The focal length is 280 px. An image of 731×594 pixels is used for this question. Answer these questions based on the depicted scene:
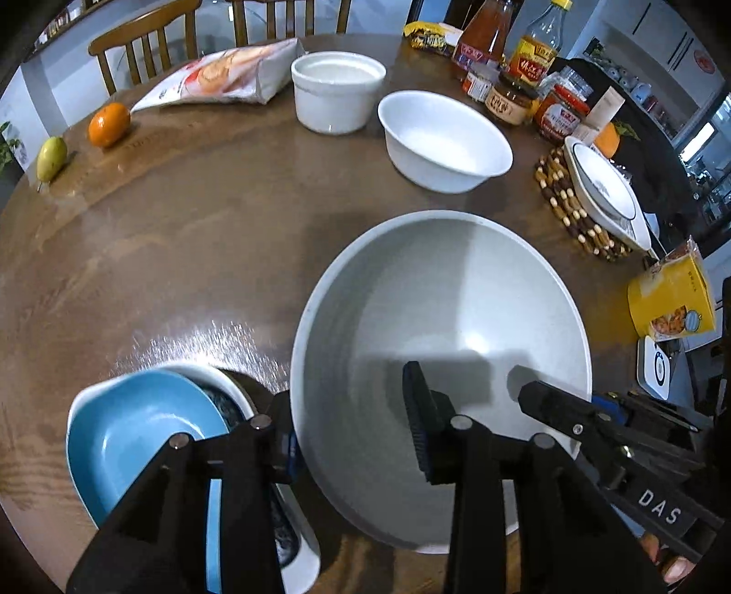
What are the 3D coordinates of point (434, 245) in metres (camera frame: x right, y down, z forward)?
(0.031, -0.025, 0.126)

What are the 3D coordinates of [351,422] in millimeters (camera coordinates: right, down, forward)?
(-7, 53, 112)

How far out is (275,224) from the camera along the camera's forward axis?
186 millimetres

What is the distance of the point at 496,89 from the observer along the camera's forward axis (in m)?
0.26

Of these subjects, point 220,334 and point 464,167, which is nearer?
point 220,334

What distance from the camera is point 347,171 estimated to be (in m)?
0.21

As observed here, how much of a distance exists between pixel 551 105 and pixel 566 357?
384 mm

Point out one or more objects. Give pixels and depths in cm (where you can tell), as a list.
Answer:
- blue plate (133,439)
- pear (50,156)
- white dish (306,567)
- yellow packet (672,297)
- round wooden table (192,238): 17.3 cm
- white bowl (443,142): 23.7 cm

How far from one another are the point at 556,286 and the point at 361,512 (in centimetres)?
13.6

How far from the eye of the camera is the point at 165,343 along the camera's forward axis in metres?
0.14

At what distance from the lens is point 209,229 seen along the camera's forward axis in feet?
0.58

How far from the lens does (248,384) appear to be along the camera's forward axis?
5.74 inches

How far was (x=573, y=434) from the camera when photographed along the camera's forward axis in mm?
90

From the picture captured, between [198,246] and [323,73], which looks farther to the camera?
[323,73]

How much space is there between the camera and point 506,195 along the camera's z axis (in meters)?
0.24

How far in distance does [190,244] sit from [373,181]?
0.15 metres

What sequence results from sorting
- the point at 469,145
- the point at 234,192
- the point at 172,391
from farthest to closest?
1. the point at 469,145
2. the point at 234,192
3. the point at 172,391

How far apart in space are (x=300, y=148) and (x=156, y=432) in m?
0.24
